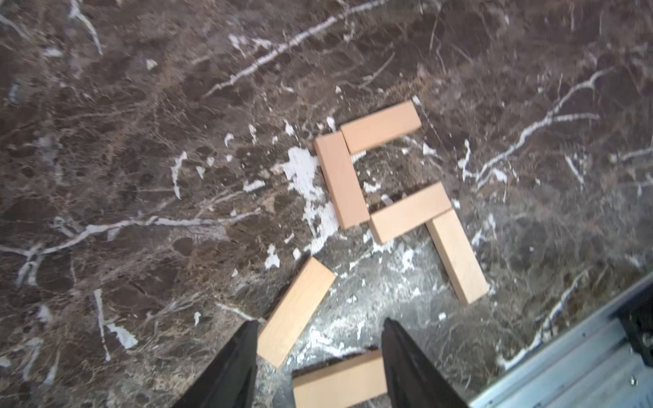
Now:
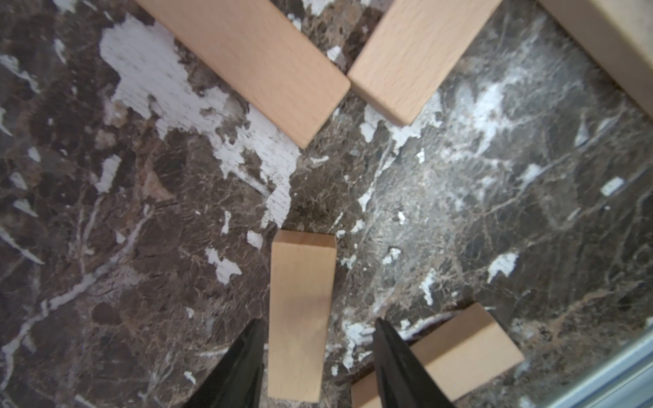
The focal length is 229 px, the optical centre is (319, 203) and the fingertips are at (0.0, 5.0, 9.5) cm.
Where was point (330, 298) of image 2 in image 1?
[316, 306]
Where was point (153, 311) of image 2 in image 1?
[214, 260]
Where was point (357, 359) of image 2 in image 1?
[306, 358]
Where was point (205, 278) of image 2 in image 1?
[258, 258]
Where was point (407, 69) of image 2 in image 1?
[388, 226]
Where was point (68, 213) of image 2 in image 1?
[219, 187]
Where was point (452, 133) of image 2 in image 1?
[393, 258]
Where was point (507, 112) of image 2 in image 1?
[413, 262]
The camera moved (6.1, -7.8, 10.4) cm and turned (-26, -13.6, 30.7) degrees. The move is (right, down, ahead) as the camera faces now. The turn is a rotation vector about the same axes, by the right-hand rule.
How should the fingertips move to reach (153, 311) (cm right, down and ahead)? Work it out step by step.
Same point in image 1: (214, 260)
Lens distortion: small
With the camera's turn undone = (214, 260) rotated by (26, 13.6, -30.7) degrees = (288, 186)
Shift in x = 288 - 153 = 135 px
Pixels from centre = 288 - 319 = -31 px
Depth = (focal length · move right - pixels from centre · move ahead) / shift = (229 · 6.1 - (-31) · 10.4) / 135 = (1396.9 - (-322.4)) / 135 = 1719.3 / 135 = 12.7 cm
Right of the camera ≈ -9.2 cm
Down from the camera ≈ 5.6 cm
From the fingertips = (right, down, depth) - fingertips = (-9.2, 5.6, 12.7) - (0.0, 5.0, 9.5) = (-9.2, 0.6, 3.2) cm
If I closed now, would that point be between the fingertips? no
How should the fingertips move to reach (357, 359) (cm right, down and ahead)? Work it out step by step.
Same point in image 1: (306, 358)
Lens distortion: small
With the camera's turn undone = (306, 358) rotated by (26, 13.6, -30.7) degrees = (404, 217)
Shift in y = 217 - 359 = -142 px
Pixels from centre = 217 - 203 = 14 px
Depth = (focal length · move down - pixels from centre · move ahead) / shift = (229 · (-7.8) - 14 · 10.4) / (-142) = (-1786.2 - 145.6) / (-142) = -1931.8 / (-142) = 13.6 cm
Right of the camera ≈ 2.3 cm
Down from the camera ≈ 8.7 cm
From the fingertips = (right, down, depth) - fingertips = (2.3, 8.7, 13.6) - (0.0, 5.0, 9.5) = (2.3, 3.7, 4.1) cm
If I closed now, would that point be between the fingertips? no
